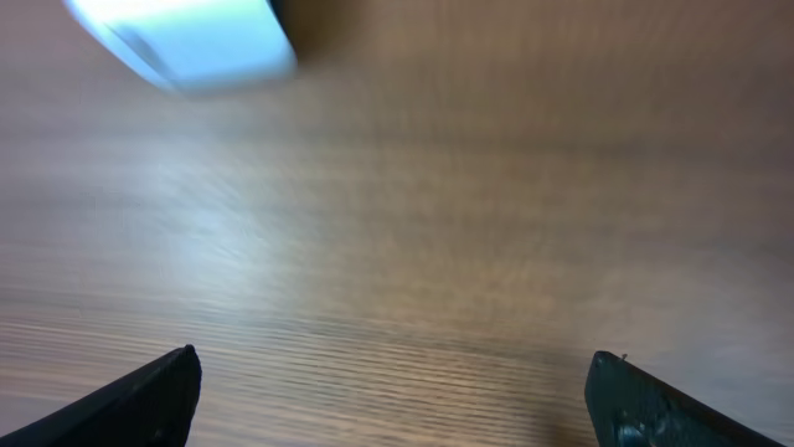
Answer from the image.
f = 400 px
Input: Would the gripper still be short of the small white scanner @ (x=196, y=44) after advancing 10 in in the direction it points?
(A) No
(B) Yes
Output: (A) No
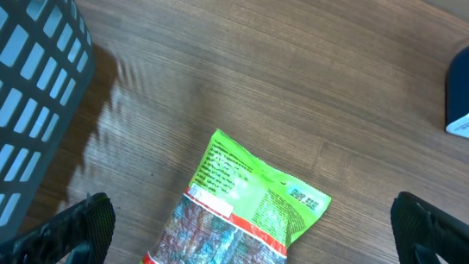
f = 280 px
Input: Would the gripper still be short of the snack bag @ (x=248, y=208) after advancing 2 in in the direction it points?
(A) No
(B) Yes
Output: (B) Yes
